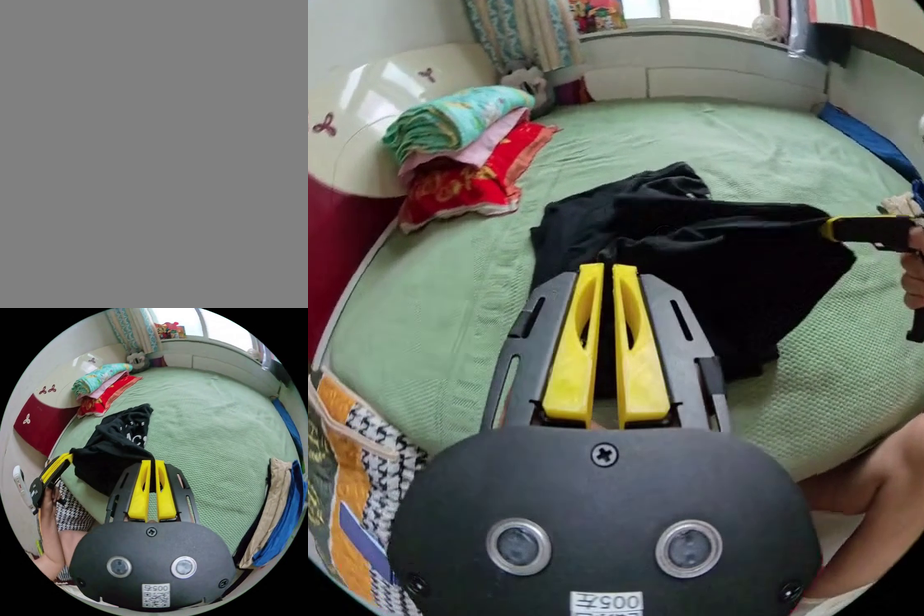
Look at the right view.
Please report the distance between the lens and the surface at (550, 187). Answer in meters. 0.550 m
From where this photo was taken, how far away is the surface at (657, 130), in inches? 27.7 in
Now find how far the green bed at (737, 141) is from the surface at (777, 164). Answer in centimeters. 18.8 cm
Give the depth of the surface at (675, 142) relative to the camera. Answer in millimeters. 619 mm
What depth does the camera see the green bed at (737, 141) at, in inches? 24.1 in
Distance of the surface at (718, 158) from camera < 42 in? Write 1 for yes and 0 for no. 1
